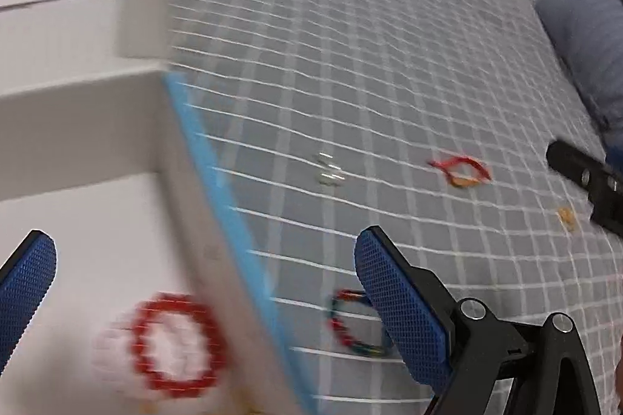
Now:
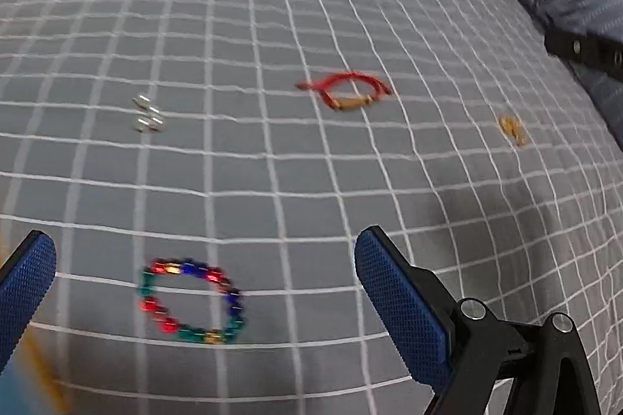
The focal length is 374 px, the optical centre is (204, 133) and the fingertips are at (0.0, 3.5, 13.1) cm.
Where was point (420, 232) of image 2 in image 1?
[505, 289]
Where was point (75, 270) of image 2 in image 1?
[279, 294]
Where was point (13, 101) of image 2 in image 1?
[204, 133]
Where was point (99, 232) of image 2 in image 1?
[299, 264]
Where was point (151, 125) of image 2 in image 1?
[334, 180]
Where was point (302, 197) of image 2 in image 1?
[436, 252]
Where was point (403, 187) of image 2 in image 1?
[496, 254]
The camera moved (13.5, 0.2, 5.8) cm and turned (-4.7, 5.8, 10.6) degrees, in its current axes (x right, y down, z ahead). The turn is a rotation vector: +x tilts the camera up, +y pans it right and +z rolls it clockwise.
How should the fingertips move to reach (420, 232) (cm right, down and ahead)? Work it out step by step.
Match in image 1: (505, 289)
Lens distortion: too large to triangulate
Depth ≈ 25.1 cm
Right of the camera ≈ 17.1 cm
Down from the camera ≈ 7.8 cm
Offset = (right, down, depth) - fingertips = (17.1, 7.8, 25.1) - (0.0, 3.5, 13.1) = (17.1, 4.3, 12.0) cm
Between the fingers? no
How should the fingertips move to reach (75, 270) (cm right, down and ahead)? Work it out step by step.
Match in image 1: (279, 294)
Lens distortion: too large to triangulate
Depth ≈ 22.3 cm
Right of the camera ≈ -8.4 cm
Down from the camera ≈ 9.0 cm
Offset = (right, down, depth) - fingertips = (-8.4, 9.0, 22.3) - (0.0, 3.5, 13.1) = (-8.4, 5.5, 9.2) cm
Between the fingers? no
